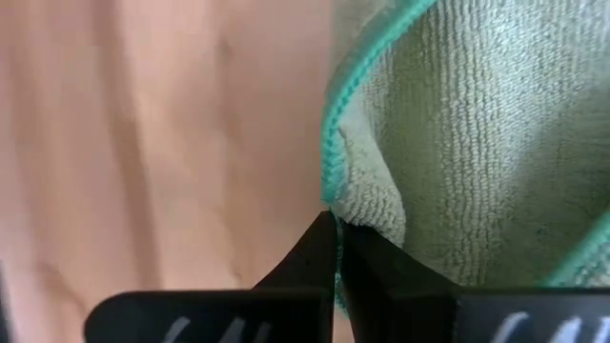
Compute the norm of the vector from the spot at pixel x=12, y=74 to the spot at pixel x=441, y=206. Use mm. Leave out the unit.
168
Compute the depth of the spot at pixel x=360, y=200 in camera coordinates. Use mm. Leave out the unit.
92
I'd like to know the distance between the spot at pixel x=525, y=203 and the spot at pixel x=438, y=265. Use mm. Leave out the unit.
33
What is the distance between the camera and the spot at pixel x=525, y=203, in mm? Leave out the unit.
97
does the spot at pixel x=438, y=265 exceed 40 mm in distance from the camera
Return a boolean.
True
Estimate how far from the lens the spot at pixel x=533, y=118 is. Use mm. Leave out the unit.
91
